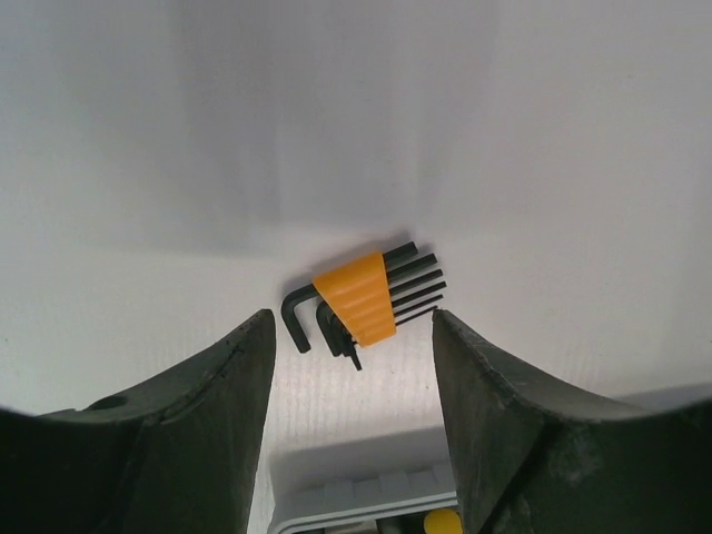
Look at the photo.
Does the point at (x=448, y=315) appear closer to the camera than the point at (x=277, y=453) in this picture? Return a boolean.
Answer:
True
How far away from the viewer does the point at (x=324, y=26) sit, in inches?
Answer:
The camera is 5.7 in from the point at (x=324, y=26).
the depth at the point at (x=495, y=61), in inches?
Answer:
Roughly 6.1 in.
i need the depth for the point at (x=612, y=47)
Answer in inches.
Answer:
Roughly 6.2 in from the viewpoint.
How far is it from the point at (x=324, y=26) over to the point at (x=293, y=116), in inches?
Answer:
I get 1.2 in.
Find the distance between the point at (x=293, y=116) and the camera. Answer in inches.
Answer:
It's 6.0 in away.
